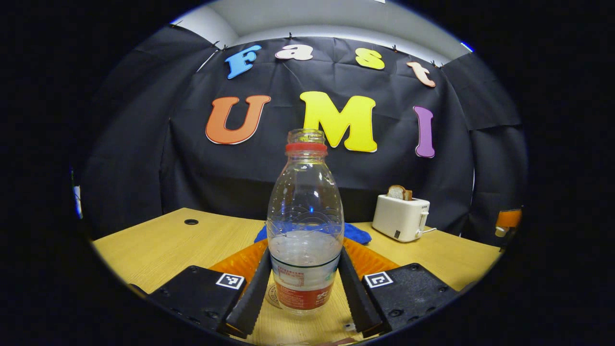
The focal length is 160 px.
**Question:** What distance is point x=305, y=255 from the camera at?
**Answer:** Roughly 3.5 inches

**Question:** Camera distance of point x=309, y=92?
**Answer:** Roughly 22.4 inches

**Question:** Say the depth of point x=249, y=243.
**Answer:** Roughly 14.0 inches

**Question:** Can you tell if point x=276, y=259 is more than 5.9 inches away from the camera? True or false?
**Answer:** False

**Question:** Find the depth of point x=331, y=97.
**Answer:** Roughly 22.6 inches

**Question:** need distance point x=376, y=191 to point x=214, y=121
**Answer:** Roughly 29.9 inches

